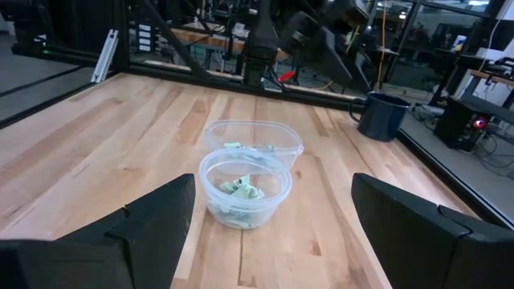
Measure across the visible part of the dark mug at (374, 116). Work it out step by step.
True span: about 10.9 cm
Edges: (366, 135), (384, 94)
Apparent span = sqrt((384 - 366)^2 + (135 - 94)^2) = 45 px
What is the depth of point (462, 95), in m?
2.990
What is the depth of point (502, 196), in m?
2.143
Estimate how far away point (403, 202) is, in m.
0.078
